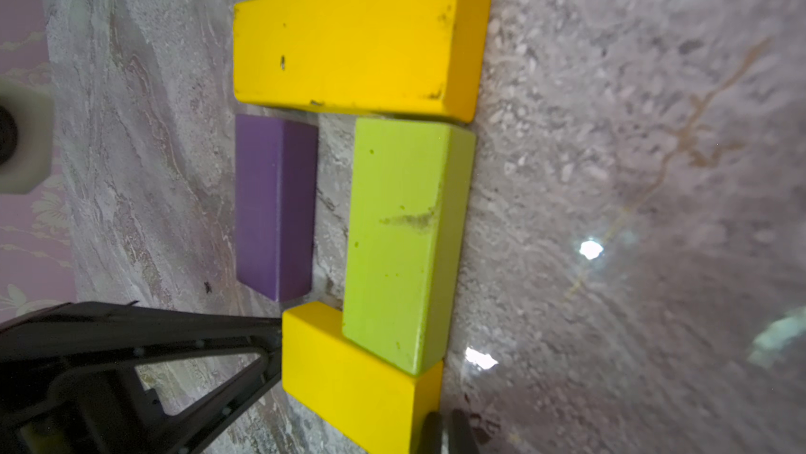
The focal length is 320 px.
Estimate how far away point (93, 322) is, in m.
0.10
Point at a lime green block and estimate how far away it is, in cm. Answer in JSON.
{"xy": [411, 157], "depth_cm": 7.7}
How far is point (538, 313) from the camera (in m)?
0.08
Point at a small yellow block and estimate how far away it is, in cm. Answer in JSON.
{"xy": [376, 403], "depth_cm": 9.3}
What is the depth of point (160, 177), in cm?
19.8
